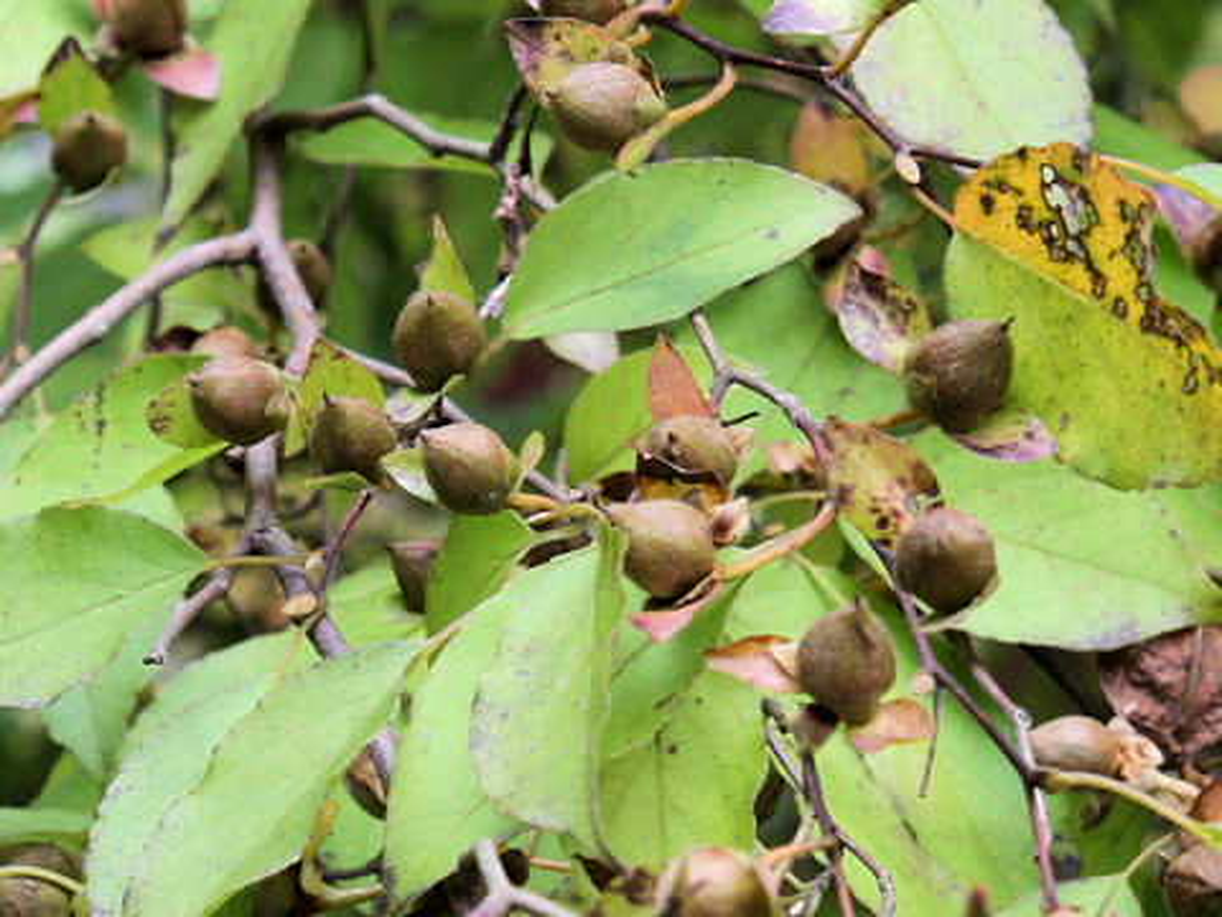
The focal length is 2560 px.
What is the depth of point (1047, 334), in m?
0.38
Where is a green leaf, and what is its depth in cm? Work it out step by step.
Location: (663, 243)
Opposite edges: (507, 296), (836, 192)
Apparent span = sqrt((836 - 507)^2 + (296 - 192)^2) = 345 px
Real span ≈ 5.4 cm
Distance from the camera = focal length * real span / apparent span = 2560 * 5.4 / 345 = 40.1 cm
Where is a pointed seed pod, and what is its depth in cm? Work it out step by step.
Location: (849, 663)
Opposite edges: (846, 607), (851, 724)
Apparent span = sqrt((851 - 846)^2 + (724 - 607)^2) = 117 px
Real span ≈ 1.5 cm
Distance from the camera = focal length * real span / apparent span = 2560 * 1.5 / 117 = 32.8 cm
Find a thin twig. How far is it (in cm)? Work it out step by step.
Location: (197, 604)
Opposite edges: (146, 663), (248, 541)
Apparent span = sqrt((248 - 146)^2 + (663 - 541)^2) = 159 px
Real span ≈ 2.6 cm
Distance from the camera = focal length * real span / apparent span = 2560 * 2.6 / 159 = 41.9 cm
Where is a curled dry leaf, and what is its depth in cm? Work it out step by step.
Location: (877, 480)
Opposite edges: (828, 419), (910, 523)
Apparent span = sqrt((910 - 828)^2 + (523 - 419)^2) = 132 px
Real span ≈ 1.9 cm
Distance from the camera = focal length * real span / apparent span = 2560 * 1.9 / 132 = 36.8 cm
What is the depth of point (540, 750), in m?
0.33
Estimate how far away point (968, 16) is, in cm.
46.8
